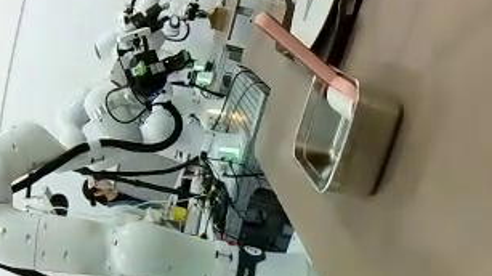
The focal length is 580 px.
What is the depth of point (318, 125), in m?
0.750
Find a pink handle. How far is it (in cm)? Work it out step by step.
Pixel: (335, 81)
Opposite edges: (257, 16), (357, 97)
Size in the image = sqrt((357 - 257)**2 + (97 - 16)**2) = 129 px
Real size ~ 13.8 cm
Distance = focal length * real size / size in the image = 580 * 13.8 / 129 = 62.0 cm
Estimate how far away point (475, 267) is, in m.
0.415
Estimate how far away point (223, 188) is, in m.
2.389
